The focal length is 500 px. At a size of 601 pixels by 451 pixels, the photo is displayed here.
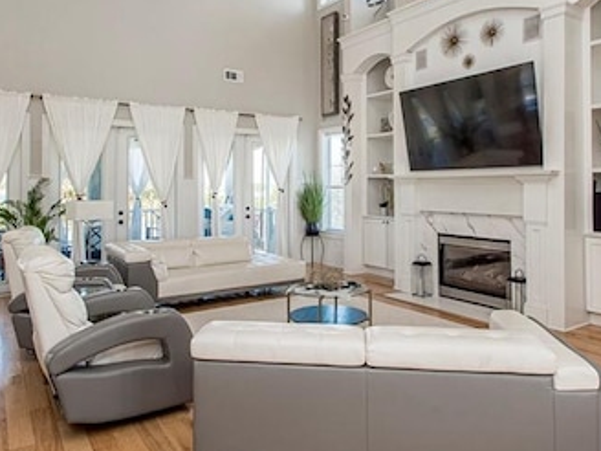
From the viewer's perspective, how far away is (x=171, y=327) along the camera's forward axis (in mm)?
3230

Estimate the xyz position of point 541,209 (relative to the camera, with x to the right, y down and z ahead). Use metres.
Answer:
(2.51, -0.19, 5.21)

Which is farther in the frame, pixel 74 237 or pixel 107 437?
pixel 74 237

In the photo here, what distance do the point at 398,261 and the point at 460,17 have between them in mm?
3253

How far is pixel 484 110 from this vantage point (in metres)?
5.48

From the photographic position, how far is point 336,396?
238 cm

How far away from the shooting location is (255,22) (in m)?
8.43

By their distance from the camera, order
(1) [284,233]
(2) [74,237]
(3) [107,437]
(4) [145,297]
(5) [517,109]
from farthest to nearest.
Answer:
(1) [284,233], (2) [74,237], (5) [517,109], (4) [145,297], (3) [107,437]

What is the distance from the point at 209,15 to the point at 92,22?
1.89 meters

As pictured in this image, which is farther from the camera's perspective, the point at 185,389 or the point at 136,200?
the point at 136,200

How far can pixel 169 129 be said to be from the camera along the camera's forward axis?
25.1ft

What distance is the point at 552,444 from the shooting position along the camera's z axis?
2283 millimetres

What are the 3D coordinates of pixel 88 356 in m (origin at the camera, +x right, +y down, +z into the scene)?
(-1.22, 0.74, 3.01)

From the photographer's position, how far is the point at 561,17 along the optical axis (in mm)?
4811

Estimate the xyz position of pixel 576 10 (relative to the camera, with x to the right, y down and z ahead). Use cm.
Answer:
(283, -222, 489)

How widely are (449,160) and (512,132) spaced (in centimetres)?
91

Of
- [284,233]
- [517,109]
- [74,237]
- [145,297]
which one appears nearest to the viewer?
[145,297]

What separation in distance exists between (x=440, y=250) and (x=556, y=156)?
2.01m

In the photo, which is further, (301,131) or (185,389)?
(301,131)

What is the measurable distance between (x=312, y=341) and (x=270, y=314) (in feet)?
11.2

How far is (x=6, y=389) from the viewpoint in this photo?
3.81m

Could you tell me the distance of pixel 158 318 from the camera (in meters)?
3.17

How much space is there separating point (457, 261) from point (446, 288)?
0.39 meters
